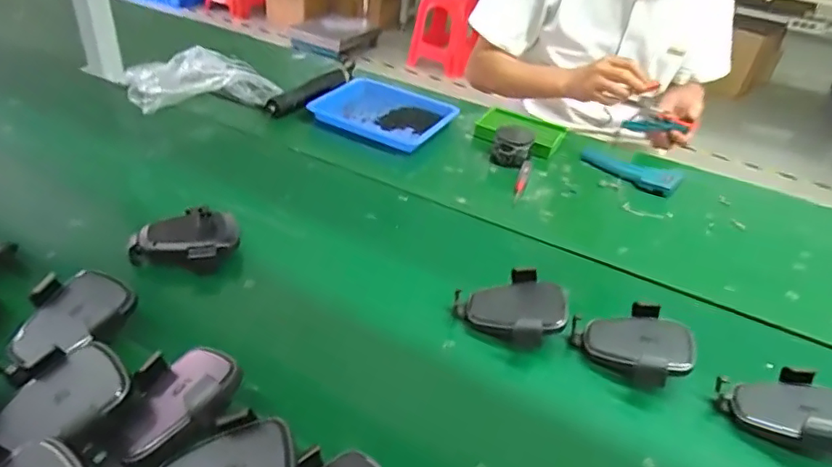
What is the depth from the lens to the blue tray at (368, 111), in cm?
96.4
